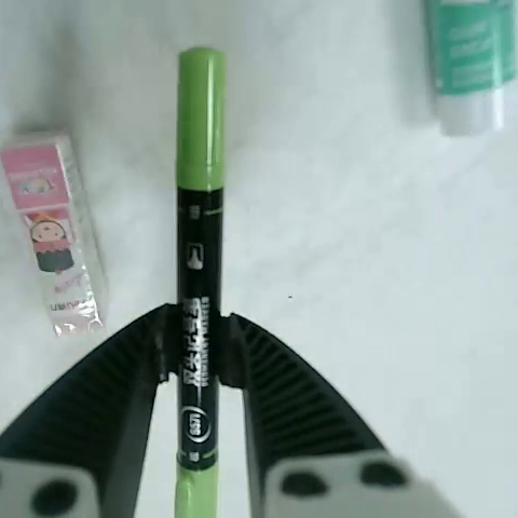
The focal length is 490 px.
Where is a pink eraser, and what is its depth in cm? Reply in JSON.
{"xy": [39, 162], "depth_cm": 13.3}
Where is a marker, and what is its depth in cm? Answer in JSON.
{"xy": [202, 65], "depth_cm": 11.2}
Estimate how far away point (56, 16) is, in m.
0.129
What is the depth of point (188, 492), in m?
0.136
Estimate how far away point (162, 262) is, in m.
0.160
